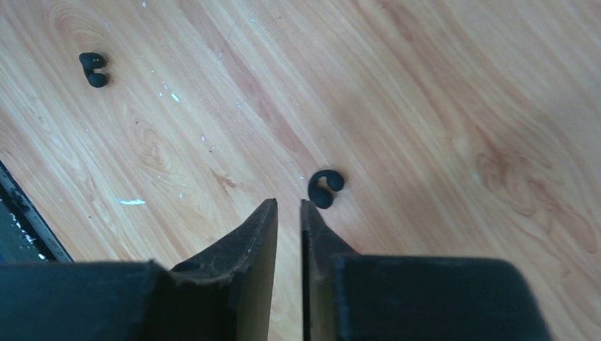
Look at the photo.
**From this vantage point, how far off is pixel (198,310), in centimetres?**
5.2

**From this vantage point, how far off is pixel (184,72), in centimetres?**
23.2

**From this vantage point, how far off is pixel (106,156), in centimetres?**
27.3

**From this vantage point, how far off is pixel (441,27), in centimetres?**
17.7

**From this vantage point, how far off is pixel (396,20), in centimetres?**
18.3

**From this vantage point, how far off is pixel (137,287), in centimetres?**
3.8

